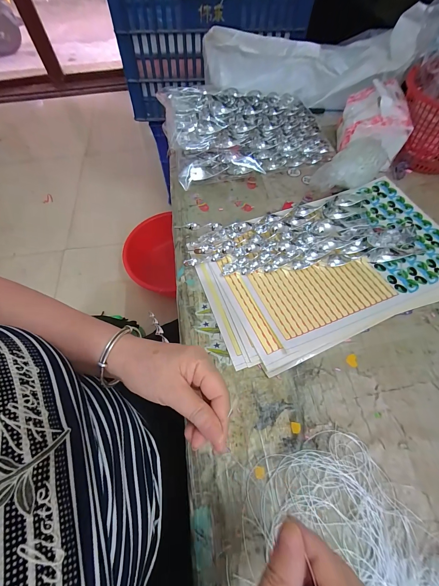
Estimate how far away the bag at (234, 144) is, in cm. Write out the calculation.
Endpoints: (167, 141), (313, 114)
Actual span ≈ 29.6 cm
Apparent span = √((313 - 167)² + (141 - 114)²) = 148 px
Focal length ≈ 260 px
Distance from the camera = focal length · actual span / apparent span = 260 · 29.6 / 148 = 52.0 cm
